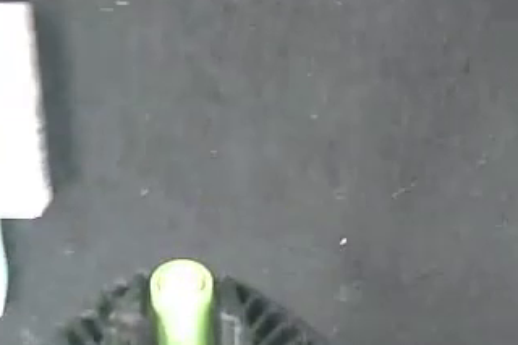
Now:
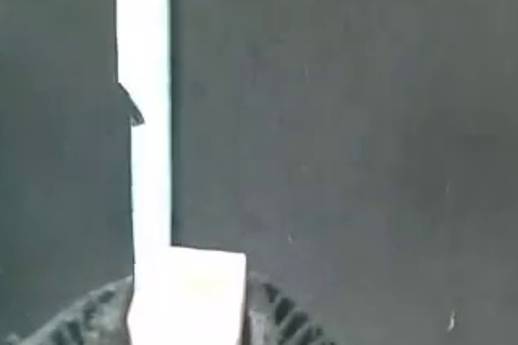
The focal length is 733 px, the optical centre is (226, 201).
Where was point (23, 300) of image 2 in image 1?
out of view
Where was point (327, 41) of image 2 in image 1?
out of view
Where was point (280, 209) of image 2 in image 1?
[121, 155]
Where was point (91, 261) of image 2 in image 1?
out of view
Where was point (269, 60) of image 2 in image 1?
out of view
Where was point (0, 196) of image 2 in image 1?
out of view
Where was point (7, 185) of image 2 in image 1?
out of view
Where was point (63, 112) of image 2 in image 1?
out of view
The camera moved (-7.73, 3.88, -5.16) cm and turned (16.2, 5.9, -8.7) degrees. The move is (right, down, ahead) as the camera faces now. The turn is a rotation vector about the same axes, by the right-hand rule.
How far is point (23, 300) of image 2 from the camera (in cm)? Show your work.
Match in image 1: out of view, so can't triangulate
Depth ≈ 26.7 cm
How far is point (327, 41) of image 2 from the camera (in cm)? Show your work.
Match in image 1: out of view, so can't triangulate
Depth ≈ 26.2 cm
